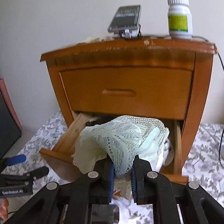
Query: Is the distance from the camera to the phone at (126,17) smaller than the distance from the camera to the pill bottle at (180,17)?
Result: no
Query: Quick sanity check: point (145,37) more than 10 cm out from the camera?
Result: yes
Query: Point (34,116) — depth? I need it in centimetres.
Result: 128.5 cm
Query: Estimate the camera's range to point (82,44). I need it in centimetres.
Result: 29.7 cm
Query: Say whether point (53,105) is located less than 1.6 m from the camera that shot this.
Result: yes
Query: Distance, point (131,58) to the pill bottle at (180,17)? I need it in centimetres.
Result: 15.4 cm
